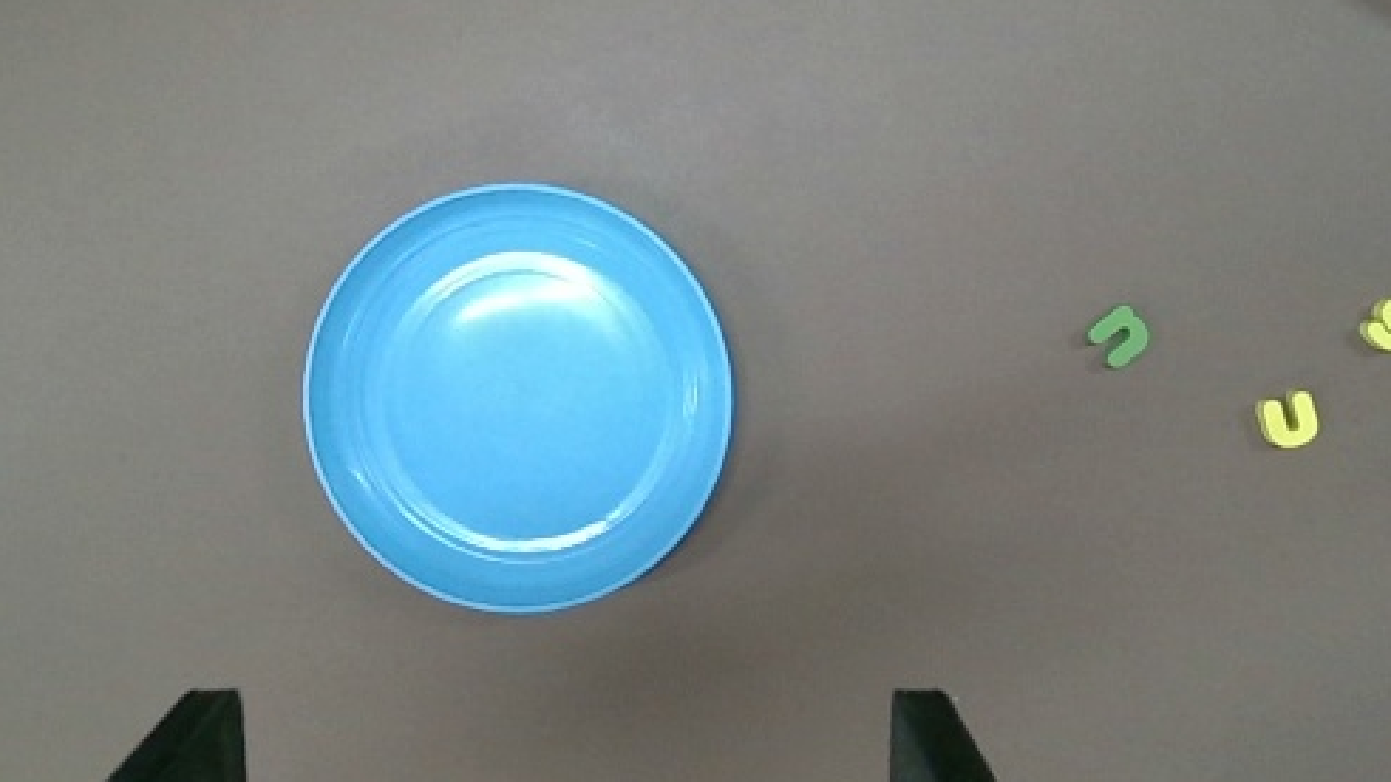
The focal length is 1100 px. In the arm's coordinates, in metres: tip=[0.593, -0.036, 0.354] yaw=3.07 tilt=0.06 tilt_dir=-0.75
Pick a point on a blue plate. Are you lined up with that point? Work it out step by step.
Blue plate: pixel (514, 364)
Spot straight below the gripper: (657, 394)
Gap right in the picture ≈ -0.067 m
Gap up in the picture ≈ 0.014 m
Picture right, in the arm's axes = (cos(yaw), sin(yaw)) = (cos(3.07), sin(3.07)) = (-0.997, 0.072)
Picture up, in the arm's axes = (-sin(yaw), cos(yaw)) = (-0.072, -0.997)
Move = gap right × picture right + gap up × picture up = -0.067 × (-0.997, 0.072) + 0.014 × (-0.072, -0.997) = (0.066, -0.019) m
Target = tip + move = (0.593, -0.036) + (0.066, -0.019) = (0.659, -0.055) m
Distance to move = √(0.066² + (-0.019)²) = 0.069 m
Lined up (within 0.02 m)? 0.069 ≥ 0.02, so no
